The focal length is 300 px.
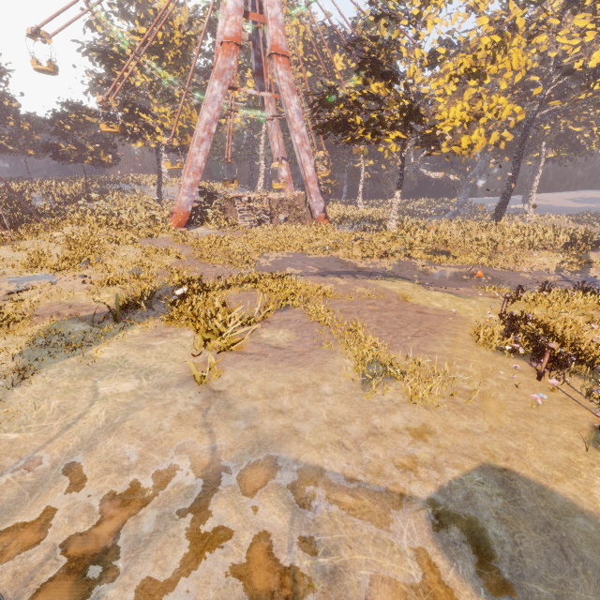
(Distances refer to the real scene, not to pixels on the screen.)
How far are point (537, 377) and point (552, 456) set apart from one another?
251 centimetres

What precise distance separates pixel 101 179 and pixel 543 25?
62.5 meters

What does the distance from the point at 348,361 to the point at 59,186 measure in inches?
2301

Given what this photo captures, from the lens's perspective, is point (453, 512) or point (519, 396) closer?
point (453, 512)

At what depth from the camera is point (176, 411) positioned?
535cm

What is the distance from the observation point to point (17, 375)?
19.2 ft

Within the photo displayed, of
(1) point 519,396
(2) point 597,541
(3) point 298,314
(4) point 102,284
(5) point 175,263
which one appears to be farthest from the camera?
(5) point 175,263

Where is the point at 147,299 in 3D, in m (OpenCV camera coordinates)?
(-4.96, -0.02, 9.77)

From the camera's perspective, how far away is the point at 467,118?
18.5 metres

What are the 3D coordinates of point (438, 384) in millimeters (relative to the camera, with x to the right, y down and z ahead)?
(3052, 1873, 6621)

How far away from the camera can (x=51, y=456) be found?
4.44 metres

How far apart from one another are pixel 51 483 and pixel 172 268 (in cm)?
1124

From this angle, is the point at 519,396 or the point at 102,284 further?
the point at 102,284

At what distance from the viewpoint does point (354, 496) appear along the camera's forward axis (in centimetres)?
411

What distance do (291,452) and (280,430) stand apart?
1.55 ft

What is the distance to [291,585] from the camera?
3.16 metres

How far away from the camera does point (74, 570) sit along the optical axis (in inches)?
126

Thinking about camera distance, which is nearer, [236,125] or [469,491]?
[469,491]

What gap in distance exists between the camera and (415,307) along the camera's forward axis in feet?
36.7

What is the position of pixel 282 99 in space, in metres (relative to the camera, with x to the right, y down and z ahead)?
(-1.65, -19.03, 28.52)

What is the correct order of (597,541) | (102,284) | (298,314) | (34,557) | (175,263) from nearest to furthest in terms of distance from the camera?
(34,557), (597,541), (298,314), (102,284), (175,263)

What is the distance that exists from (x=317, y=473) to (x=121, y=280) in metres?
10.9

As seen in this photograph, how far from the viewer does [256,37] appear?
30.4 meters
